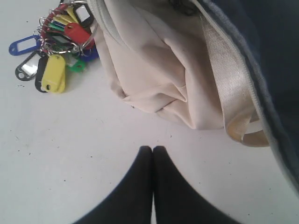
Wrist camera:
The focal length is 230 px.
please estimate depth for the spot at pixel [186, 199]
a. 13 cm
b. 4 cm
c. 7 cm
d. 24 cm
c

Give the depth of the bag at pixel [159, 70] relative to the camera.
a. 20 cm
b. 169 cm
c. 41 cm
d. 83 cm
a

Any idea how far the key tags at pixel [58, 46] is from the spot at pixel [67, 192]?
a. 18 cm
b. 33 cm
a

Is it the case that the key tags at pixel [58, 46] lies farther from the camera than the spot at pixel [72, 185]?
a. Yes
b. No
a

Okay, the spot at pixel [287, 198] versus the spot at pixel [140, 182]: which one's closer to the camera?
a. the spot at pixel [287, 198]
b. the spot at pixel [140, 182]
b

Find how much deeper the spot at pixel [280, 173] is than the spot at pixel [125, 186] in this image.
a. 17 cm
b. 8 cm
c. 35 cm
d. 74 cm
a

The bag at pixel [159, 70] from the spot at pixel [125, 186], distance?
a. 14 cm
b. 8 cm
a

